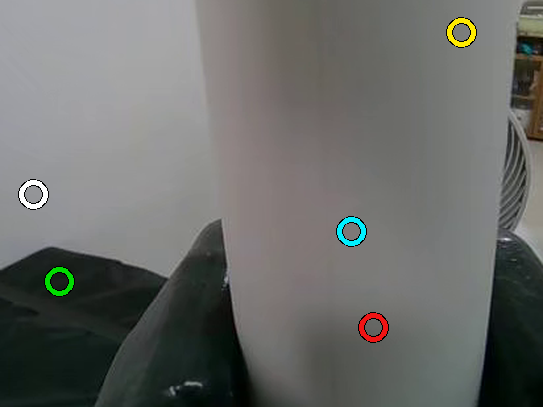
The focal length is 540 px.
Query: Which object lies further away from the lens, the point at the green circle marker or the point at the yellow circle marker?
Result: I'd go with the point at the green circle marker.
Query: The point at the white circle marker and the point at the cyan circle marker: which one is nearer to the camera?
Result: The closer one is the point at the cyan circle marker.
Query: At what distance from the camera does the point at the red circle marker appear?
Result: 5.7 cm, roughly.
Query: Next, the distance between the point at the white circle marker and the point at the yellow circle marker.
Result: About 62.8 cm, straight-line.
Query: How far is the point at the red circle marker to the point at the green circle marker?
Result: Estimated: 58.3 cm.
